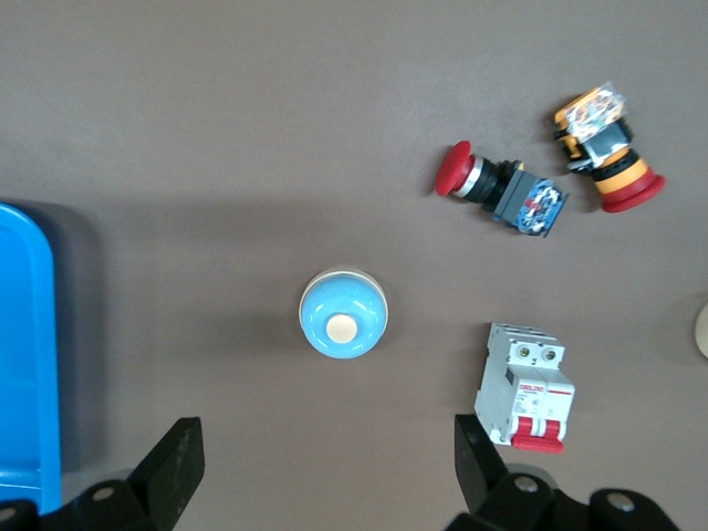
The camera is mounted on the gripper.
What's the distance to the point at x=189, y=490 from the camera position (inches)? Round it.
5 in
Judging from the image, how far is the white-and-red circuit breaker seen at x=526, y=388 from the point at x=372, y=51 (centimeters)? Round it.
24 cm
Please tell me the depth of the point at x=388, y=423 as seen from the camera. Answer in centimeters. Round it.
34 cm
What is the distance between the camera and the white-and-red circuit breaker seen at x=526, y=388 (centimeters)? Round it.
26 cm
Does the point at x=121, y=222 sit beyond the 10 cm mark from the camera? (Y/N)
Y
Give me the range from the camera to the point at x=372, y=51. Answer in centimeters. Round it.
28 cm
